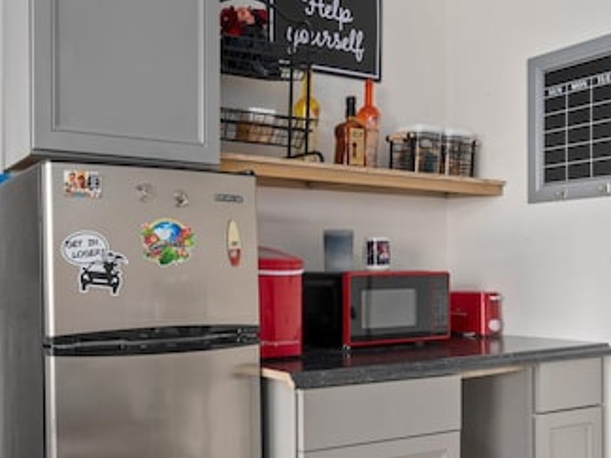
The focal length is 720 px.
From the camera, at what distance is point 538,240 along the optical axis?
2691mm

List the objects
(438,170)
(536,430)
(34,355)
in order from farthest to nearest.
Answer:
(438,170) > (536,430) > (34,355)

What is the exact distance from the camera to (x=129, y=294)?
1.59m

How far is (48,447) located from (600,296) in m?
1.83

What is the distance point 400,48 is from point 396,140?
1.47ft

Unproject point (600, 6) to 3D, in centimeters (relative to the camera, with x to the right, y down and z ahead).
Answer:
(94, -71, 257)

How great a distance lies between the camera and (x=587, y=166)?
2.55 meters

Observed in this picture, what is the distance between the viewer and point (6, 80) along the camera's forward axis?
1939mm

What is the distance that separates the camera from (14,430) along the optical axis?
173 cm

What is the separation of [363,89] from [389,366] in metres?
1.24

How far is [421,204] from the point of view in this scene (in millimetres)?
2916

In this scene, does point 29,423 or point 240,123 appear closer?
point 29,423

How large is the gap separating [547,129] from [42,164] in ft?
5.98

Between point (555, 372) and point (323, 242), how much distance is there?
0.84m

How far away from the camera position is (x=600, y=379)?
2445mm

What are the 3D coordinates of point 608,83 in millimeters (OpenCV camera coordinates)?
(947, -456, 2522)

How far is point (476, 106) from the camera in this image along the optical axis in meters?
2.92

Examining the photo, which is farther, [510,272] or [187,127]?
[510,272]

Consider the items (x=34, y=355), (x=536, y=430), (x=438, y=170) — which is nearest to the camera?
(x=34, y=355)

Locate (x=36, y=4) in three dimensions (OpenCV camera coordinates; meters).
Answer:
(-0.62, -0.52, 1.62)

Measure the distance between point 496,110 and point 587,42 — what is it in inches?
14.9

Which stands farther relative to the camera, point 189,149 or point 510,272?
point 510,272

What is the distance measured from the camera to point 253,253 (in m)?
1.82
